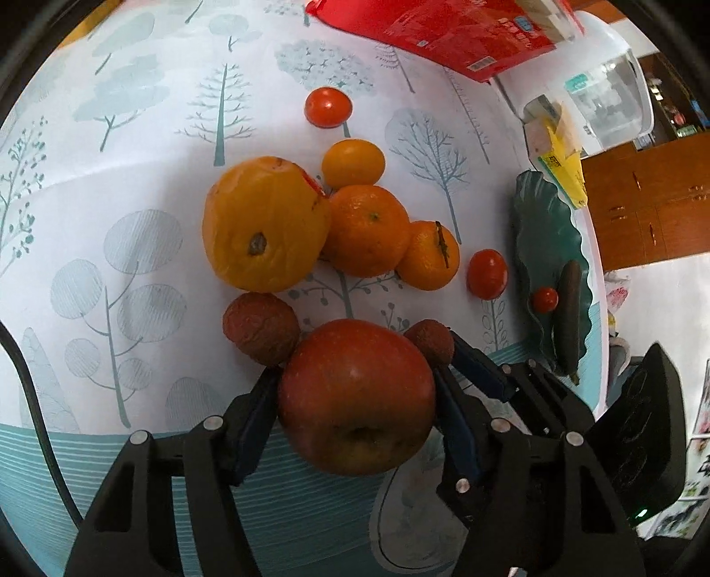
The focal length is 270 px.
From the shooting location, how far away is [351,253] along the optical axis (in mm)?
120

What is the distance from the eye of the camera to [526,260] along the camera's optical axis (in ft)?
0.758

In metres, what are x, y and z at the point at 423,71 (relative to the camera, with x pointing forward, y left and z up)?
(0.216, -0.078, 0.256)

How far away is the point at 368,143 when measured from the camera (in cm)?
13.2

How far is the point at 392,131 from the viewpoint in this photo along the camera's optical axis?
0.177m

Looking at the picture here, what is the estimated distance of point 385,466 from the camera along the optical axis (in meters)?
0.093

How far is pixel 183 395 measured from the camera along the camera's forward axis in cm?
10.3

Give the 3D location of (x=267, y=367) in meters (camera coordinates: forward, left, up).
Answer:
(0.109, 0.036, -0.028)

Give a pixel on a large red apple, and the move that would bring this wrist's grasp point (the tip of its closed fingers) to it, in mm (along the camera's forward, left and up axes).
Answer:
[357,397], offset (-47, -1, 4)

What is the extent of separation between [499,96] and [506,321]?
1.255 feet

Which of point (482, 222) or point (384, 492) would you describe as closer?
point (384, 492)

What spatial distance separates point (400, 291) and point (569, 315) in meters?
0.216

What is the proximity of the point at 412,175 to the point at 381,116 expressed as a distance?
0.180 feet

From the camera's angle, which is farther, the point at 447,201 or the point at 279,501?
the point at 447,201

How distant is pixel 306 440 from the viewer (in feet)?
0.286

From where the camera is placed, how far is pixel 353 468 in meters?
0.091

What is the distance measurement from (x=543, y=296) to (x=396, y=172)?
0.180 meters
